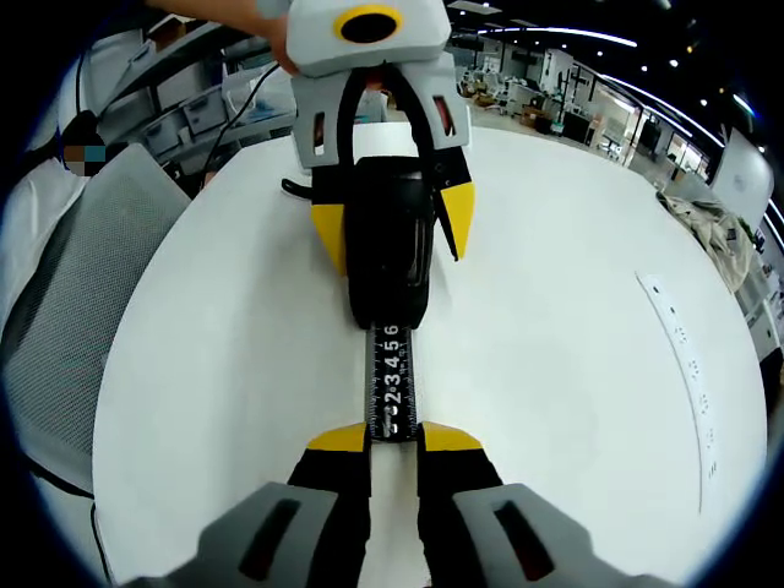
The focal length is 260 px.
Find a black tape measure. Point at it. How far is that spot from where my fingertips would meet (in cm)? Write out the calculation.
Where the fingertips would meet: at (404, 421), depth ≈ 12.5 cm
Black tape measure: at (390, 370), depth ≈ 13.0 cm
Ahead = object depth − fingertip depth = 13.0 − 12.5 = 0.5 cm
Right of the fingertips ≈ -0.7 cm
Down from the fingertips ≈ -2.7 cm
Distance = √(ahead² + right² + down²) = √(0.5² + (-0.7)² + (-2.7)²) = 2.8 cm
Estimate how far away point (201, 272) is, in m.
0.19
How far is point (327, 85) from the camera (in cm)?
10.3
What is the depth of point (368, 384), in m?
0.13
